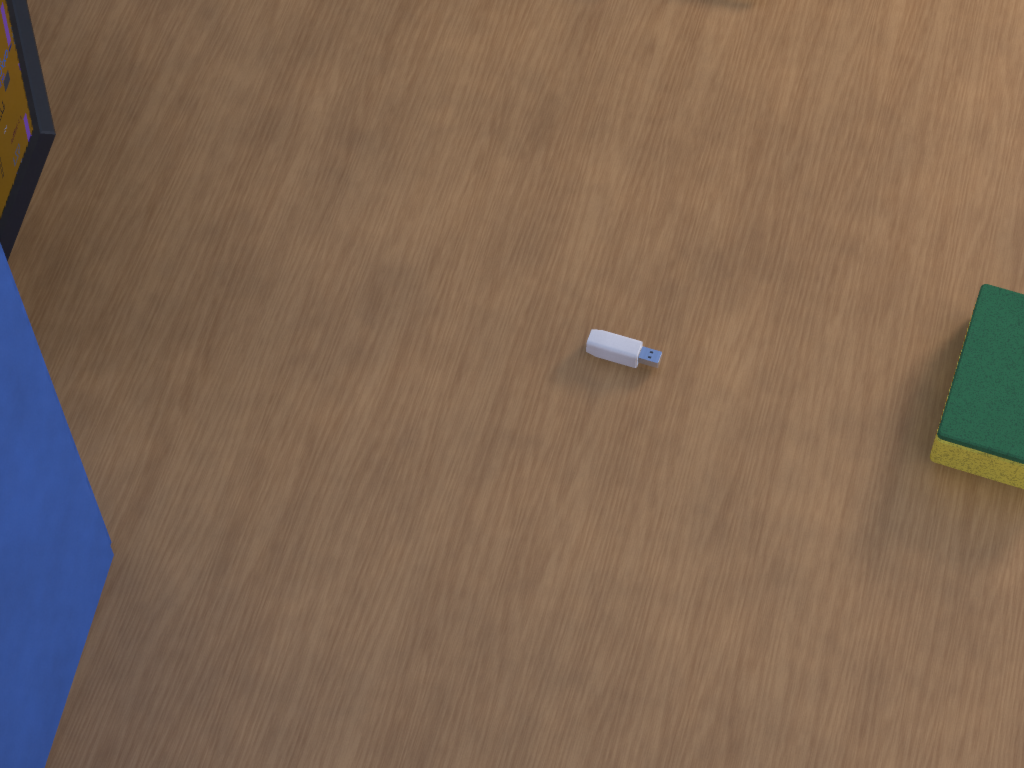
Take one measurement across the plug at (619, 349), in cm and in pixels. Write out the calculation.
Real size ≈ 4.3 cm
Opposite edges: (587, 340), (660, 361)
Size in the image = √((660 − 587)² + (361 − 340)²) = 76 px
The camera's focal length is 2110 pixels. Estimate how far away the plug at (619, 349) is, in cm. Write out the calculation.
Depth = focal length × real size / size in the image = 2110 × 4.3 / 76 = 119.4 cm
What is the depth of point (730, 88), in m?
1.312
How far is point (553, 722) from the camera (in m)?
1.095
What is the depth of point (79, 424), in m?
1.190
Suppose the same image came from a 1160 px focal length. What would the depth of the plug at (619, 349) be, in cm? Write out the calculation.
Depth = focal length × real size / size in the image = 1160 × 4.3 / 76 = 65.6 cm
